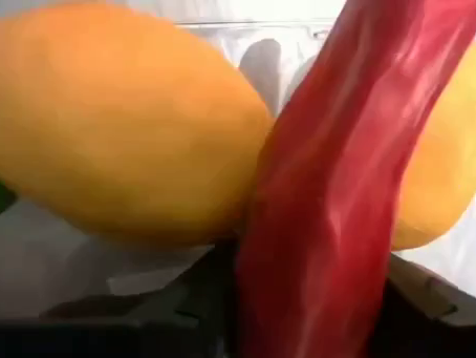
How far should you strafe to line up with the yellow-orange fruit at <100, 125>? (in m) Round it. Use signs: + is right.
-0.04
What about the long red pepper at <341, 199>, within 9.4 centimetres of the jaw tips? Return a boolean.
true
